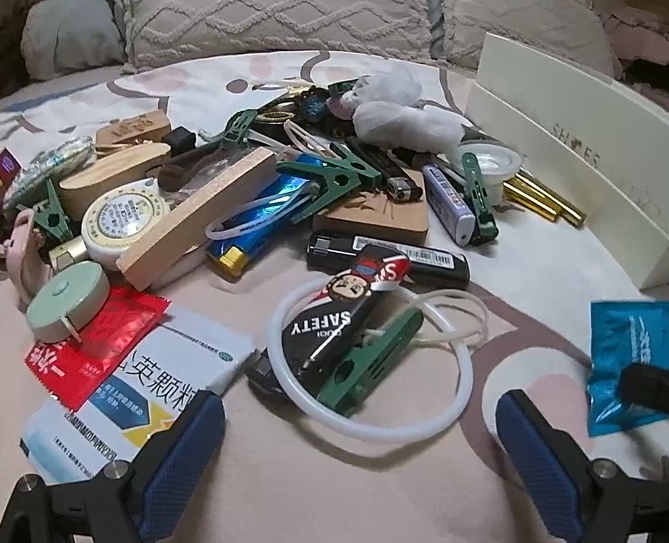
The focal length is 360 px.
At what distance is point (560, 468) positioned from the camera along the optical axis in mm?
63

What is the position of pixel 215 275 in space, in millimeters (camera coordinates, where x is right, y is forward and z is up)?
(-59, 170, -1)

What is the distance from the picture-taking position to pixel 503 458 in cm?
10.6

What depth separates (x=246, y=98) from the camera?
0.963ft

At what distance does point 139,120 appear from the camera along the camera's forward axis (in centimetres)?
29.3

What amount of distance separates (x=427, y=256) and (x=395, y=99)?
11.7 cm

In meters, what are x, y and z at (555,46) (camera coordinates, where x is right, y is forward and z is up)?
(0.578, 0.691, 0.628)

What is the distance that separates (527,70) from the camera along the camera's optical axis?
27.7 cm

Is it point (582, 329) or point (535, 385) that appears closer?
point (535, 385)

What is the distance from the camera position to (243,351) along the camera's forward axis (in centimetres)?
13.0

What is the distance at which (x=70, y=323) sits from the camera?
0.12m

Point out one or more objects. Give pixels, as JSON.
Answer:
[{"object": "white ring", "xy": [361, 362]}]

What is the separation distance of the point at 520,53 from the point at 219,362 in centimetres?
37.6

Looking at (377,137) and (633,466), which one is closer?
(633,466)

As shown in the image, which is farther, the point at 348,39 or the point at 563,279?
the point at 348,39

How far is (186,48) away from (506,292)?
27.62 inches

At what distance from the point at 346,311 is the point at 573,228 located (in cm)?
20.8

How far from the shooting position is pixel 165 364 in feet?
0.40
